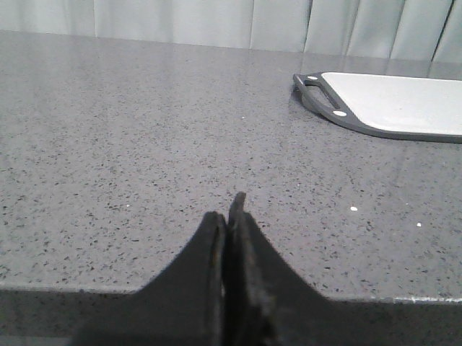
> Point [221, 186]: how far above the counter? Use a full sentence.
Relative to the counter, the height of point [221, 186] is 0.0 cm.
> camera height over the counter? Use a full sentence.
The camera is 14.8 cm above the counter.
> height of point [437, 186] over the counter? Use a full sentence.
Relative to the counter, the height of point [437, 186] is 0.0 cm.
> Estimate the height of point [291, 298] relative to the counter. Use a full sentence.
Point [291, 298] is 9.1 cm above the counter.
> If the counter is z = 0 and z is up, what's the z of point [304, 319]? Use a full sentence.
Point [304, 319] is 9.4 cm above the counter.
